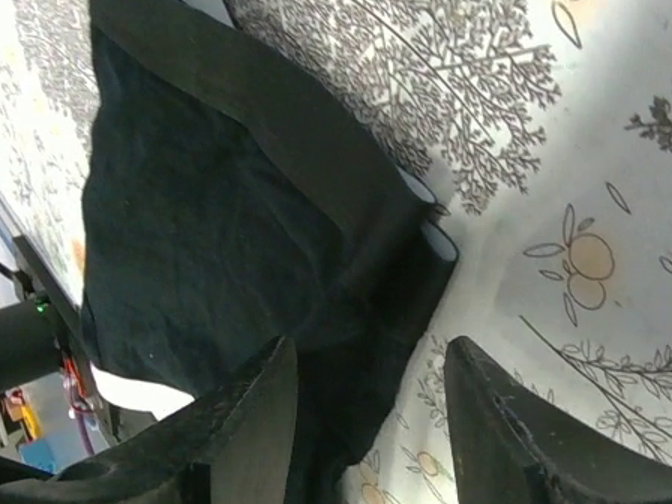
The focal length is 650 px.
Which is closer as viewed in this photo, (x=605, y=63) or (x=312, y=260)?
(x=605, y=63)

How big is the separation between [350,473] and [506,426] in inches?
6.21

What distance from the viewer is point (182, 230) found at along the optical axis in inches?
9.86

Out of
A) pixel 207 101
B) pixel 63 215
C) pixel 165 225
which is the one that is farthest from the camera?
pixel 63 215

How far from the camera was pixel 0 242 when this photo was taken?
67.8cm

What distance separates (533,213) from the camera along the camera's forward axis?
136 millimetres

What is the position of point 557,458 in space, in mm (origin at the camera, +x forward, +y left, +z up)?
(76, -27, -25)

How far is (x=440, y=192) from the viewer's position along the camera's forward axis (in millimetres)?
156

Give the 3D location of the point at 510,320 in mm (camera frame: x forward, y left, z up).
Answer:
(149, -41, -16)

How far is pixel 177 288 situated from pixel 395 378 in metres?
0.12

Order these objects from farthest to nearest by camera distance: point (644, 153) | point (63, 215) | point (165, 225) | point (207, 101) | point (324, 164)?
point (63, 215) → point (165, 225) → point (207, 101) → point (324, 164) → point (644, 153)

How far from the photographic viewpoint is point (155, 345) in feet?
1.00

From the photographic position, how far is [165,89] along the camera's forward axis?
216 millimetres

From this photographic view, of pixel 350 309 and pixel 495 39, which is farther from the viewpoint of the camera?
pixel 350 309

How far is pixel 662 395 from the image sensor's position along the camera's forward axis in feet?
0.40

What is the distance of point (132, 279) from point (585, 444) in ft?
0.81

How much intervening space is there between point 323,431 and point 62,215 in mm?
314

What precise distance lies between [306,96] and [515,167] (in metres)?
0.06

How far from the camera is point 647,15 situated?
10.6cm

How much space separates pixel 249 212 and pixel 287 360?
0.09 m

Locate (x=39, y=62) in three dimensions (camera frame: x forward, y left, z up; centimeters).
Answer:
(38.8, 17.1, 11.0)

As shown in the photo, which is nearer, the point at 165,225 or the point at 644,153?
the point at 644,153

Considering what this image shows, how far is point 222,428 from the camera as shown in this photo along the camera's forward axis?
0.296 ft
